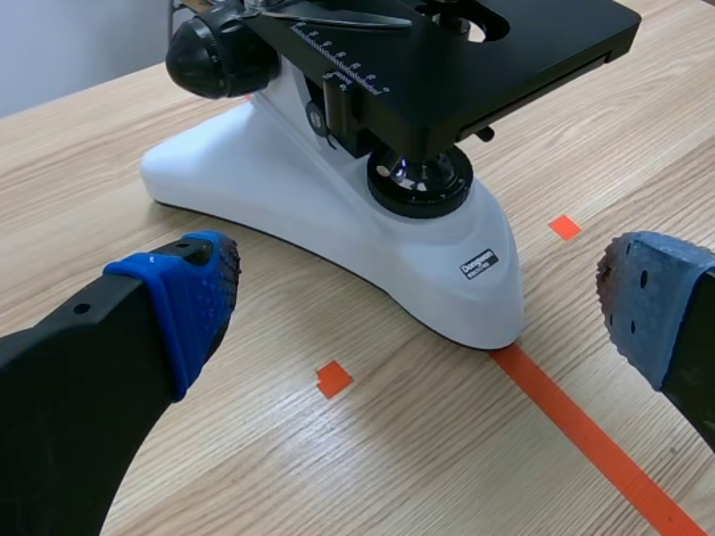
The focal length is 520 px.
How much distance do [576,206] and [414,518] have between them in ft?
0.885

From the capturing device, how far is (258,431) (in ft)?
1.008

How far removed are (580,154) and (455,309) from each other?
0.772ft

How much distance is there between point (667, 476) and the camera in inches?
11.29

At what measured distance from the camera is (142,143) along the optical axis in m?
0.464

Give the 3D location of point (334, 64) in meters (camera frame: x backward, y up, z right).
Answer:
(-0.214, 0.084, -0.009)

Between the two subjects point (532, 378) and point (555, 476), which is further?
point (532, 378)

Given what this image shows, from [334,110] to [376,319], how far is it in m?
0.170

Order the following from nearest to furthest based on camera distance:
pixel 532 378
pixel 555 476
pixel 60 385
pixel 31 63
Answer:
pixel 60 385 < pixel 555 476 < pixel 532 378 < pixel 31 63

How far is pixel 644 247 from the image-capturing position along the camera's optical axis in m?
0.100

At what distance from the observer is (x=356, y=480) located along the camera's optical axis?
0.951 ft

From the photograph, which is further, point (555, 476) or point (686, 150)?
point (686, 150)

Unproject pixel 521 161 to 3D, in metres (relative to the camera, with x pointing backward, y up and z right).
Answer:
(-0.446, 0.093, 0.143)

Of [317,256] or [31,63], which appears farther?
[31,63]

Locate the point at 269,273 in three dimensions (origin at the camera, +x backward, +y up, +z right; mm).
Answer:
(-376, -4, -62)

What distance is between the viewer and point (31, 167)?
44.7 cm

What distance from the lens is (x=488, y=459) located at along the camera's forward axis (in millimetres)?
295

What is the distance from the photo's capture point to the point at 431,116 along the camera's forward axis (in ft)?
0.634

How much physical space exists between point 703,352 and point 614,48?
7.38 inches

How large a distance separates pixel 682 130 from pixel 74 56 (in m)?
1.341

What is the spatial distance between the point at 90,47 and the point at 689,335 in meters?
1.514

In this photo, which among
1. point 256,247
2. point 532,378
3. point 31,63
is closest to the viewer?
point 532,378

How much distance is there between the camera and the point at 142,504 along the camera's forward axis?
0.285 m
